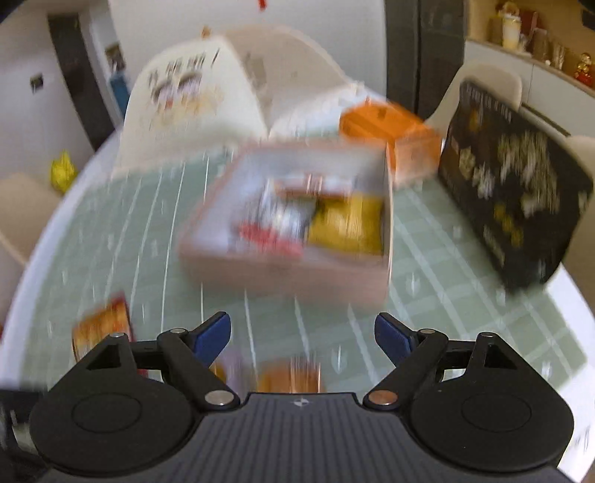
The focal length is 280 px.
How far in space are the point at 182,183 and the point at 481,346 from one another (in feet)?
1.539

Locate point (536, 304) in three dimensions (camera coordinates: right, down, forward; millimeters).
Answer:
(250, 57, 212)

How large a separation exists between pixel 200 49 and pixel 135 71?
4.797 ft

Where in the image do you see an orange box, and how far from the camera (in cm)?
(391, 141), 32.1 cm

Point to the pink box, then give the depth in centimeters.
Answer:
[294, 268], 21.9 centimeters

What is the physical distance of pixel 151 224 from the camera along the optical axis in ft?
1.208

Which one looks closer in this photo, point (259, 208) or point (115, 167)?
point (259, 208)

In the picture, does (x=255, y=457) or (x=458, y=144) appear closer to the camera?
(x=255, y=457)

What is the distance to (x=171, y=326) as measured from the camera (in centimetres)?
25.5

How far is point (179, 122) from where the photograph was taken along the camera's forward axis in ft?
1.524

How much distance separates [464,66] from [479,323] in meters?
1.181

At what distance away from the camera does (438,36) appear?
981 millimetres

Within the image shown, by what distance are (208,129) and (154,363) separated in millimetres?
486

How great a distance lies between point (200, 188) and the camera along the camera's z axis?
1.345 feet

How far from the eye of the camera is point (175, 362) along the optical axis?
0.068 metres

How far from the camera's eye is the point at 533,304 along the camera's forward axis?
0.214 m

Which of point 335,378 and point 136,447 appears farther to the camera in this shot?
point 335,378

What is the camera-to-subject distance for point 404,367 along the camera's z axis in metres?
0.068

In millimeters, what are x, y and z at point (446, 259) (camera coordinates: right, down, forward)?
(156, 8, 270)
